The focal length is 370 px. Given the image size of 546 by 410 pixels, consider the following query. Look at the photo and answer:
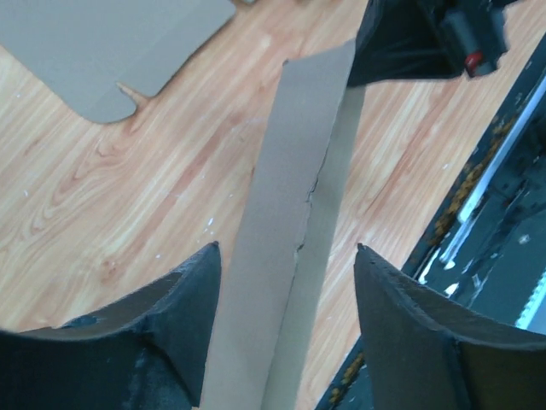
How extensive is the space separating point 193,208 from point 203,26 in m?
0.235

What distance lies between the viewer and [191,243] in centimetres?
42.7

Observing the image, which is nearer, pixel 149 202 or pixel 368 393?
pixel 368 393

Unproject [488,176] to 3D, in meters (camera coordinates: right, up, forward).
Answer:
(0.265, 0.035, 0.439)

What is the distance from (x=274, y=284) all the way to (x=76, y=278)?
302mm

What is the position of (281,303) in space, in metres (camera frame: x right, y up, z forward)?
(0.005, -0.057, 0.212)

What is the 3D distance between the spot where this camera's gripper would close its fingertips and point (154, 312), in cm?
7.5

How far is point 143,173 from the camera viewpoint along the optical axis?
0.445 m

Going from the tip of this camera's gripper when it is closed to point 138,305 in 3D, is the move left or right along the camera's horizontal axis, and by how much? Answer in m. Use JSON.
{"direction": "left", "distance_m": 0.037}

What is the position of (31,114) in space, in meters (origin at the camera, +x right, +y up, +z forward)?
(-0.294, 0.111, 0.463)

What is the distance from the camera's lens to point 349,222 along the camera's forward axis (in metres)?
0.428

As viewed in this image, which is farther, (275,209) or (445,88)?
(445,88)

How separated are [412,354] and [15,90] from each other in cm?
55.3

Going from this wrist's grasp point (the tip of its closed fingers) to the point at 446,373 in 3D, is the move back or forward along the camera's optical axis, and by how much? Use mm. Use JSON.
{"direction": "back", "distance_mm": 88}

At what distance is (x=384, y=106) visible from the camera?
456 mm

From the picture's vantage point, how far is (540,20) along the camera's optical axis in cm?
47.7

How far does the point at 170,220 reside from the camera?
433mm

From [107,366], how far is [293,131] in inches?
8.27

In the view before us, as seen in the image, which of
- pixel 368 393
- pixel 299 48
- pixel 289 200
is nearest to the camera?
pixel 289 200

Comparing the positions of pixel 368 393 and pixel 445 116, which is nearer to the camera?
pixel 368 393

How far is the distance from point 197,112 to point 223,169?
81 mm

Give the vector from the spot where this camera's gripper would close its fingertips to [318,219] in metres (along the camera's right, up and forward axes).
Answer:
(0.022, 0.010, 0.078)

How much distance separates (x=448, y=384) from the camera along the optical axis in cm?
6.1

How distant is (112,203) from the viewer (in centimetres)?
43.9

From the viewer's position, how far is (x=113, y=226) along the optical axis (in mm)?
433

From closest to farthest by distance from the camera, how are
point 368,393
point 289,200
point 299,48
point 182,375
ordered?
point 182,375, point 289,200, point 368,393, point 299,48

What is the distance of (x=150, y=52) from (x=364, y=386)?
47.1 centimetres
